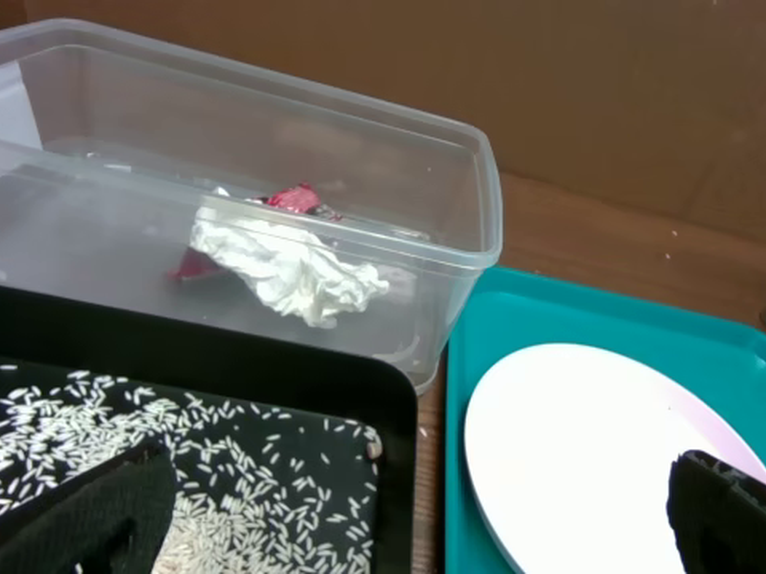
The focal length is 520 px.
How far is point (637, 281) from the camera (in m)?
0.491
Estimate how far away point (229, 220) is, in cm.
24.0
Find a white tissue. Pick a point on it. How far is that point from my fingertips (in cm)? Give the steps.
Where the fingertips would meet: at (419, 471), depth ≈ 9.5 cm
White tissue: at (304, 284), depth ≈ 27.4 cm
Ahead = object depth - fingertip depth = 27.4 - 9.5 = 17.9 cm
Right of the fingertips ≈ -6.3 cm
Down from the fingertips ≈ -3.6 cm
Straight-line distance = √(ahead² + right² + down²) = √(17.9² + (-6.3)² + (-3.6)²) = 19.3 cm
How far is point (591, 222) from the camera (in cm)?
56.5
